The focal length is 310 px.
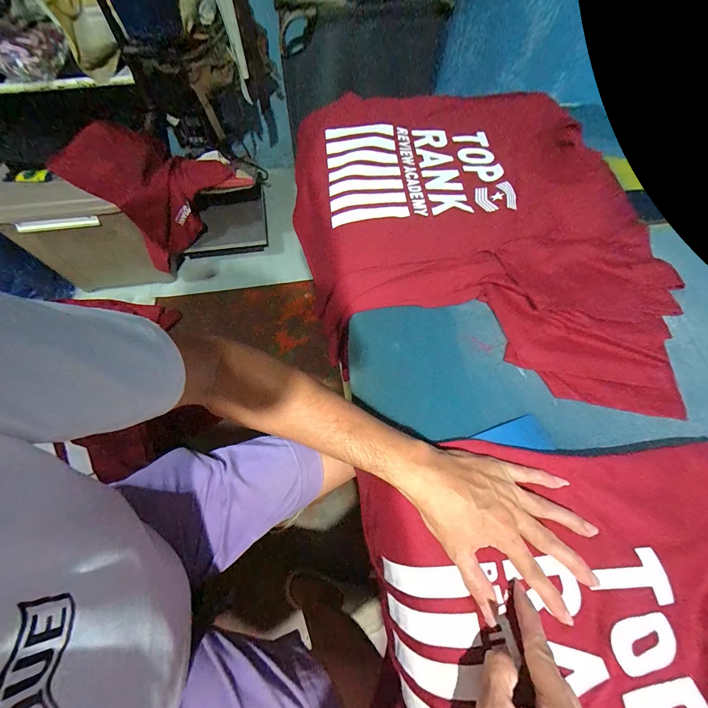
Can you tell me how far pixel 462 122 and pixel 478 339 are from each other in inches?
19.55

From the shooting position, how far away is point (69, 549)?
21.3cm

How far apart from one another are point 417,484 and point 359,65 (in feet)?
6.364

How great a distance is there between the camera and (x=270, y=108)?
132.2 centimetres

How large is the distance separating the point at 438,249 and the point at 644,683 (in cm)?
49.9

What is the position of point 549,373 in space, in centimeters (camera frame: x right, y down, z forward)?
(25.0, 2.5, 40.3)

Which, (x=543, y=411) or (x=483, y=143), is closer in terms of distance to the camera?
(x=543, y=411)

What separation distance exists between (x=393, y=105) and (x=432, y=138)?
0.312 metres

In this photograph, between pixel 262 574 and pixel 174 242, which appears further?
pixel 174 242

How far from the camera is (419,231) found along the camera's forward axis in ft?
1.596

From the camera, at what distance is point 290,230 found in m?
1.418

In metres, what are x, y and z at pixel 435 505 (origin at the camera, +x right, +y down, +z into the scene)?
(0.076, 0.141, 0.293)

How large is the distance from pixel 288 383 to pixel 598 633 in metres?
0.365

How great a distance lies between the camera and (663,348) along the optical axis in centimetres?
42.6

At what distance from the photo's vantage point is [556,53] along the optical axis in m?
0.844

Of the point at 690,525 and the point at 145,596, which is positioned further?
the point at 690,525

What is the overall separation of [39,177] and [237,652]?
1421 millimetres

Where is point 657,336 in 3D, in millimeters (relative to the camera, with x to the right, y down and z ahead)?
(416, -24, 432)

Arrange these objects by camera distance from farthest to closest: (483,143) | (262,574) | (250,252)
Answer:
(250,252), (262,574), (483,143)

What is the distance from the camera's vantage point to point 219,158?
113.6 cm

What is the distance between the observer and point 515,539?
0.294 meters

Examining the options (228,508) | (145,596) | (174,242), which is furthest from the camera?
(174,242)

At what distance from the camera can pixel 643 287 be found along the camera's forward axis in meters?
0.456
